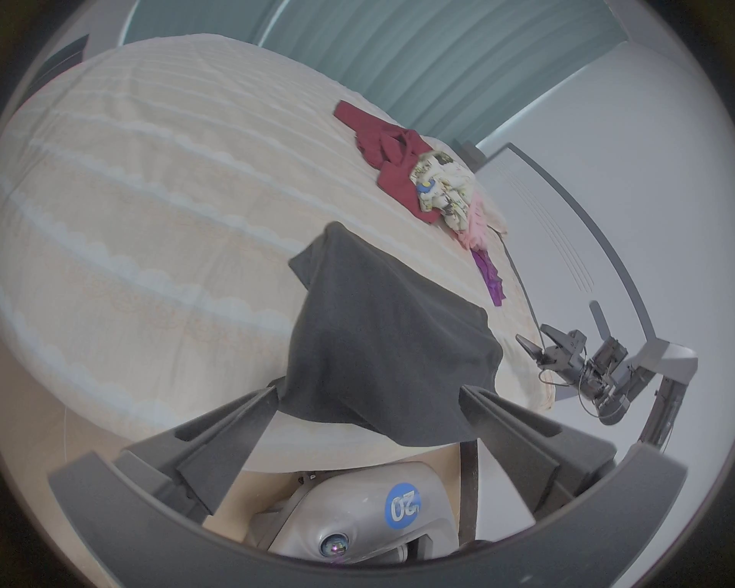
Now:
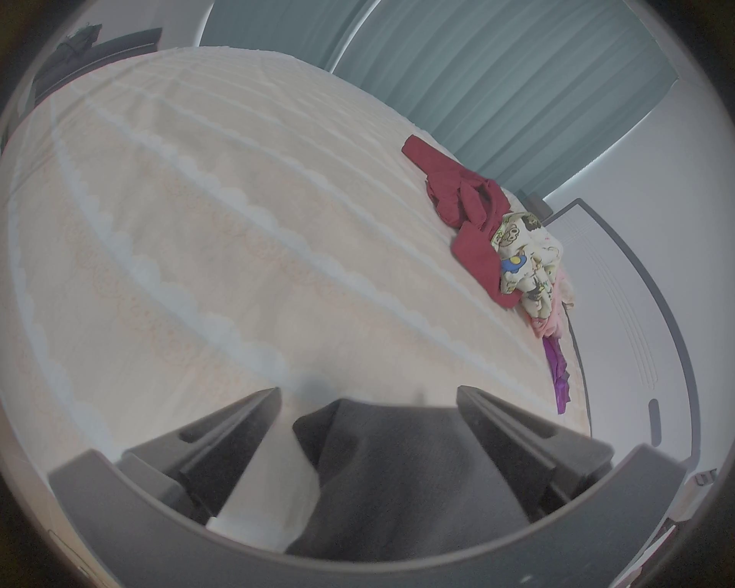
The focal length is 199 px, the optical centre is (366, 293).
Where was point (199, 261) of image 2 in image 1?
[215, 191]
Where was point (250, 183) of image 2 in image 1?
[230, 148]
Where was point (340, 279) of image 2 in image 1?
[299, 197]
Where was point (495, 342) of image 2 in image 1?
[419, 242]
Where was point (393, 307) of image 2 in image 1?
[335, 212]
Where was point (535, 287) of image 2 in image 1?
[448, 203]
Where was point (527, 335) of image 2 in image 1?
[454, 246]
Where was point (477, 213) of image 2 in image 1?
[394, 154]
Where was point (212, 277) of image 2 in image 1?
[225, 197]
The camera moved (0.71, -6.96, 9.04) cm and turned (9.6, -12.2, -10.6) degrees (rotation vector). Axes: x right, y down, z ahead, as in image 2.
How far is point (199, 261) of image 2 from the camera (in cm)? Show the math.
Same point in image 1: (215, 191)
Lens distortion: too large to triangulate
Depth by eye ≈ 9.1 cm
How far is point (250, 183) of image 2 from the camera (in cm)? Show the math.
Same point in image 1: (230, 148)
Lens distortion: too large to triangulate
Depth by eye ≈ 13.1 cm
